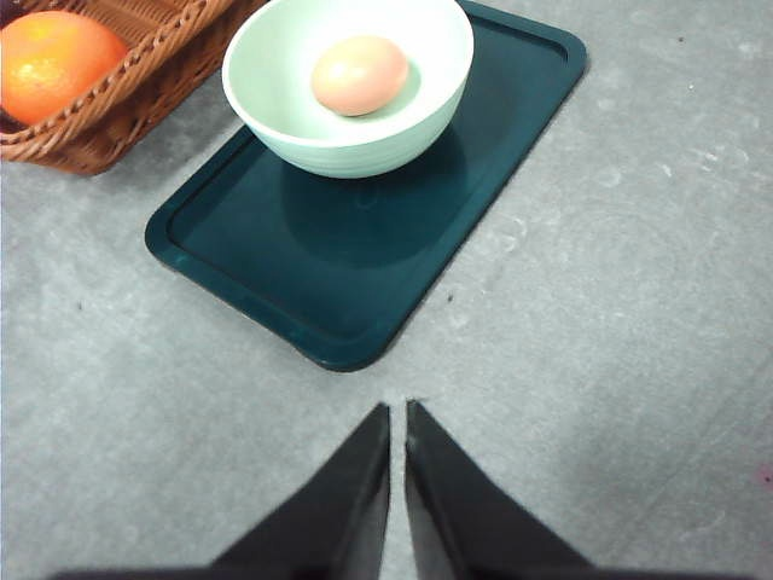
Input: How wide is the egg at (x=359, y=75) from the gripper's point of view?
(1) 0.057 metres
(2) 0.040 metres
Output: 1
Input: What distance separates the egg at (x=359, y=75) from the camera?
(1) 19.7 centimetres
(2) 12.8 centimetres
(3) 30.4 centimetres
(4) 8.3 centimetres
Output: 3
